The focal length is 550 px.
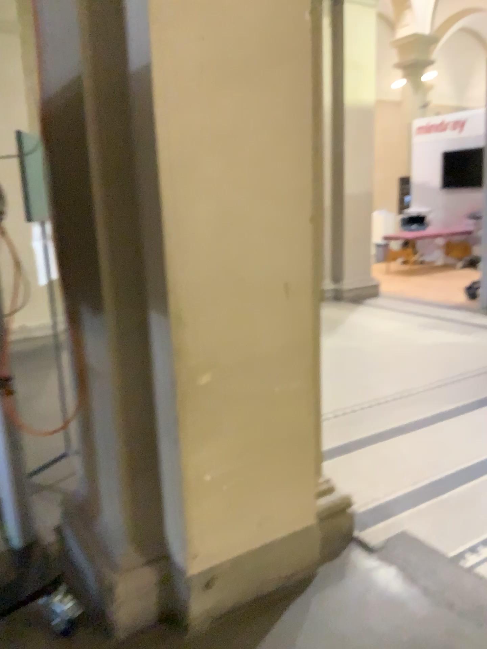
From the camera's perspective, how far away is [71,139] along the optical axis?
190 centimetres

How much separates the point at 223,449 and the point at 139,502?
0.40 metres

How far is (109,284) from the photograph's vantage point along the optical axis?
1797 millimetres

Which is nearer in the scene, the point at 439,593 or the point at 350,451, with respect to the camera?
the point at 439,593

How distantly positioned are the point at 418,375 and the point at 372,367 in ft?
1.30

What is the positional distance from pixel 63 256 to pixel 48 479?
100 cm

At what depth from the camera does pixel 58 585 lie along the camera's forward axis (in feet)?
6.67

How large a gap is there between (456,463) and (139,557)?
181 cm

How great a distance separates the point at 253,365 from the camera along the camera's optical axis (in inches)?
75.0

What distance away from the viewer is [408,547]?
2.29 m

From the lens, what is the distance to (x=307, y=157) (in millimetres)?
1863

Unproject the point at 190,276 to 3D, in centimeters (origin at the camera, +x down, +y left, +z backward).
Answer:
(-13, 16, -172)

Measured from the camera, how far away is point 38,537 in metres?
2.10

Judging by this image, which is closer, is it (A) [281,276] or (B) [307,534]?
(A) [281,276]

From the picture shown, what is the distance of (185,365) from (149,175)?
0.60 metres

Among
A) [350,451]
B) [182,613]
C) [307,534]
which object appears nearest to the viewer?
[182,613]

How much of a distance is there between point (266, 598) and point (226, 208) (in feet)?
4.72

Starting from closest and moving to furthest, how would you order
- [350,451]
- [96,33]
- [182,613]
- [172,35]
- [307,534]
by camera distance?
[172,35] → [96,33] → [182,613] → [307,534] → [350,451]

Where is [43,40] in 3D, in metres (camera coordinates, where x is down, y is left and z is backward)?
(-0.96, 0.69, -1.90)

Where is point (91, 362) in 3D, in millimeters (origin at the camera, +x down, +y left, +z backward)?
(173, 578, -2100)

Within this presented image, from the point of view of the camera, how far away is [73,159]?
1928 mm

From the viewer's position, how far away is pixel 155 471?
1989 mm

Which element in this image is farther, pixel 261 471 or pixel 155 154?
pixel 261 471
